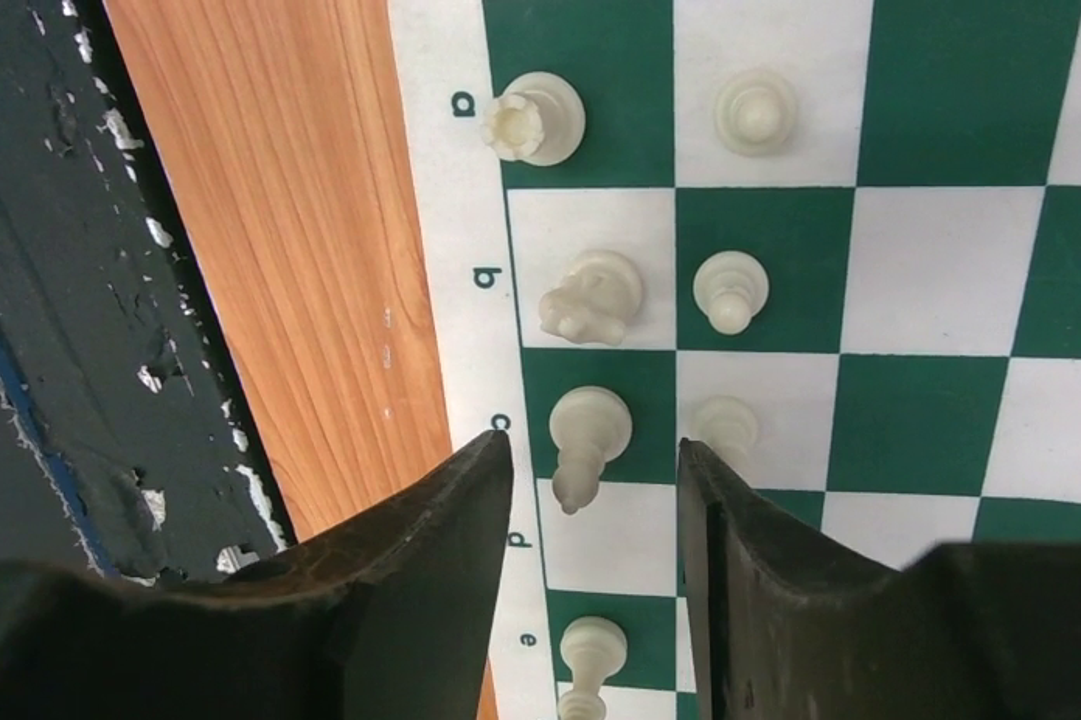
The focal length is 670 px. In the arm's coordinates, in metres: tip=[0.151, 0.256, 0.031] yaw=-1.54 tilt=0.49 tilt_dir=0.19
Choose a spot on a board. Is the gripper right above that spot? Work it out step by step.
Board: pixel (1001, 365)
Spot straight below the gripper: (592, 444)
Gap right in the image ~ 0.091 m
Gap up in the image ~ 0.017 m
Image right, in the arm's axes = (cos(yaw), sin(yaw)) = (cos(-1.54), sin(-1.54)) = (0.031, -1.000)
Image up, in the arm's axes = (-sin(yaw), cos(yaw)) = (1.000, 0.031)
Move = gap right * image right + gap up * image up = 0.091 * (0.031, -1.000) + 0.017 * (1.000, 0.031) = (0.020, -0.090) m
Goal = tip + move = (0.151, 0.256) + (0.020, -0.090) = (0.171, 0.166) m
Distance to move = sqrt(0.020**2 + (-0.090)**2) = 0.092 m
Lined up (within 0.02 m)? 0.092 >= 0.02, so no
